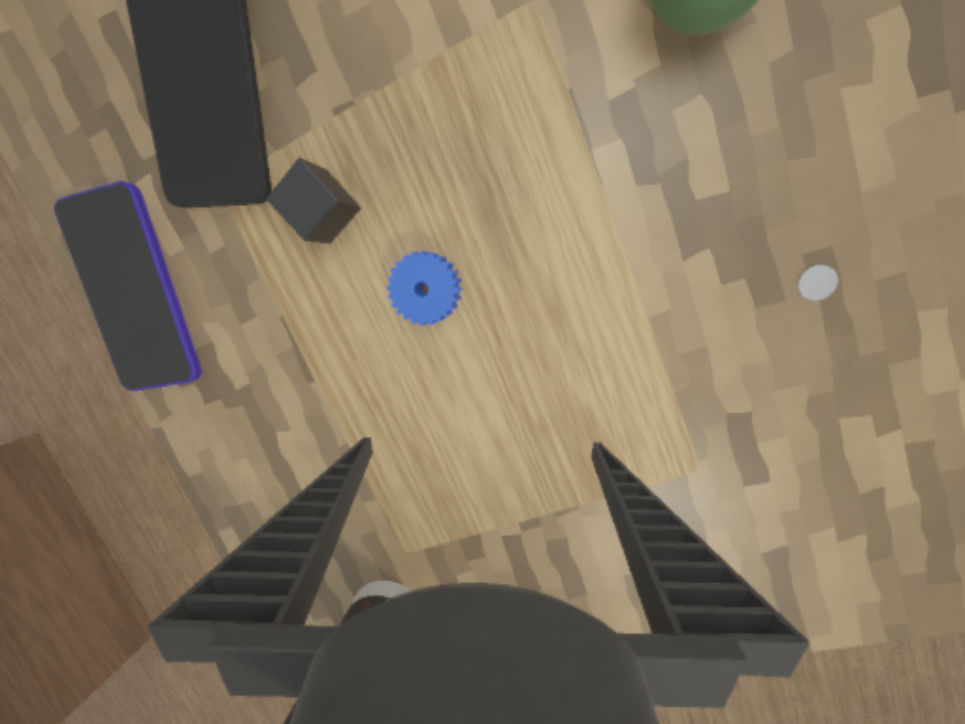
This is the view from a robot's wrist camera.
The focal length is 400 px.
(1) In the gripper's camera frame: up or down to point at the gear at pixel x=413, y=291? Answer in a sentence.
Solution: From the wrist cam's viewpoint, getting the tool on the gear at pixel x=413, y=291 means going up.
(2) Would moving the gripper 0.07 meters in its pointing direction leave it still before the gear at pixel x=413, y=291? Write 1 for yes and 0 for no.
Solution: 1
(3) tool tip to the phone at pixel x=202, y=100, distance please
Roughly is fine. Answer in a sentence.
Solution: The distance from the fingertips to the phone at pixel x=202, y=100 is 0.27 meters.
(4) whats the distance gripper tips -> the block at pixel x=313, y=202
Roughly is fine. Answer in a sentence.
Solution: Measured at the fingertips, my distance to the block at pixel x=313, y=202 is 0.17 meters.
